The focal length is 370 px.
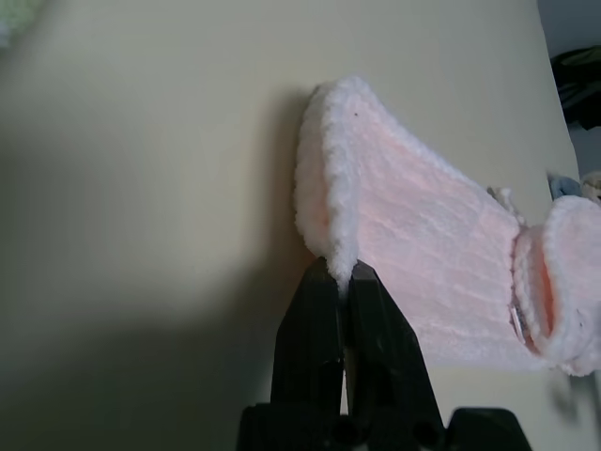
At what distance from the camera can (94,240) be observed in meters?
0.10

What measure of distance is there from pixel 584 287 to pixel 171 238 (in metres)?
0.30

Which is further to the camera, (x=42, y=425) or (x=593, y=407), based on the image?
(x=593, y=407)

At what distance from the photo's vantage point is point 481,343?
0.645ft

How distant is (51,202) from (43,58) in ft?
0.13

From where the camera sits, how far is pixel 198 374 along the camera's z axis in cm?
10.7

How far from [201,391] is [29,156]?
77mm

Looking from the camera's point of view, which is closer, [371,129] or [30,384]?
[30,384]

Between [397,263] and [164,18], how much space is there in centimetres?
13.2

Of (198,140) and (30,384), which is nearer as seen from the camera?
(30,384)

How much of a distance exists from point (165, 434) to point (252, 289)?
1.92 inches

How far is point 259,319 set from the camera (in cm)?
12.6

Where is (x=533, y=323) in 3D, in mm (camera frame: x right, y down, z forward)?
(161, 66, 252)

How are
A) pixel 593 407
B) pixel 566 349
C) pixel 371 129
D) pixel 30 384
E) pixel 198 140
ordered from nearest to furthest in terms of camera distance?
pixel 30 384, pixel 198 140, pixel 371 129, pixel 566 349, pixel 593 407

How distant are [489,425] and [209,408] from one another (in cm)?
7.7

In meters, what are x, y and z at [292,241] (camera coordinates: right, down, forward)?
(-0.003, 0.005, 0.144)

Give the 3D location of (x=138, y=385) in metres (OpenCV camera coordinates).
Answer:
(-0.042, 0.041, 0.095)

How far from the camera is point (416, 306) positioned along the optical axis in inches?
6.54

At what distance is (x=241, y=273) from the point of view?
125 mm

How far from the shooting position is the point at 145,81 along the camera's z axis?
0.383 ft

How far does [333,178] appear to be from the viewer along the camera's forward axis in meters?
0.12

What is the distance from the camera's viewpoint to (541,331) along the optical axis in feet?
0.82

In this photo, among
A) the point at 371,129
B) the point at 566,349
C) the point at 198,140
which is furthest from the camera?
the point at 566,349
